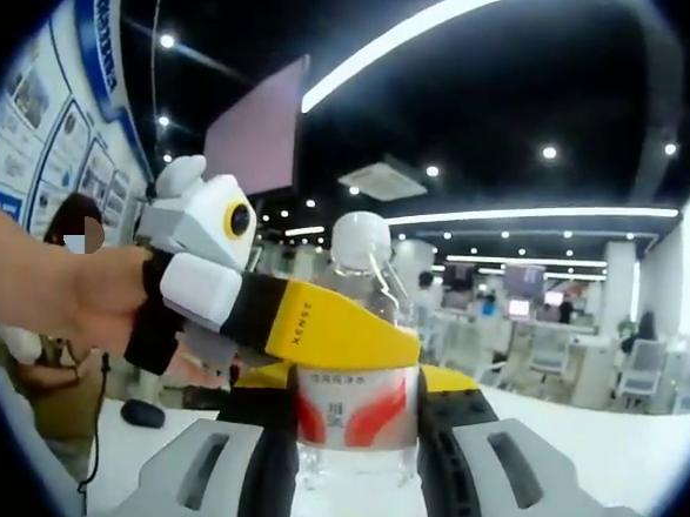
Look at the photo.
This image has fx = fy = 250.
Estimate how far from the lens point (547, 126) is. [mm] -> ~1662 mm.
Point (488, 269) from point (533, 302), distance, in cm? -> ~250.0 cm.
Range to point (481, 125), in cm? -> ~211.9 cm.
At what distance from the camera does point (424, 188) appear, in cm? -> ~327.1 cm.
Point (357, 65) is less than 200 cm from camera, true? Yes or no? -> Yes.
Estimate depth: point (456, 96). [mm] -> ~1862 mm.
